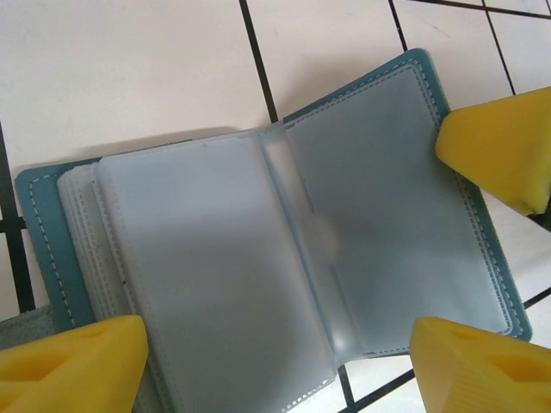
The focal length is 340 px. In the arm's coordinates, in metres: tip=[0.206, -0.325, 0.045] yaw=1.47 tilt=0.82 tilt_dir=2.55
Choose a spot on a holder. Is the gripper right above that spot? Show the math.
Holder: at (215, 258)
Where the gripper would land: (249, 325)
Error right in the picture ≈ -0.012 m
Error up in the picture ≈ 0.022 m
Picture right, in the arm's axes = (cos(yaw), sin(yaw)) = (cos(1.47), sin(1.47)) = (0.101, 0.995)
Picture up, in the arm's axes = (-sin(yaw), cos(yaw)) = (-0.995, 0.101)
Move = error right * picture right + error up * picture up = -0.012 * (0.101, 0.995) + 0.022 * (-0.995, 0.101) = (-0.023, -0.010) m
Target = tip + move = (0.206, -0.325) + (-0.023, -0.010) = (0.183, -0.335) m
Length of the move = sqrt((-0.023)^2 + (-0.010)^2) = 0.025 m
Lined up (within 0.02 m)? 0.025 >= 0.02, so no
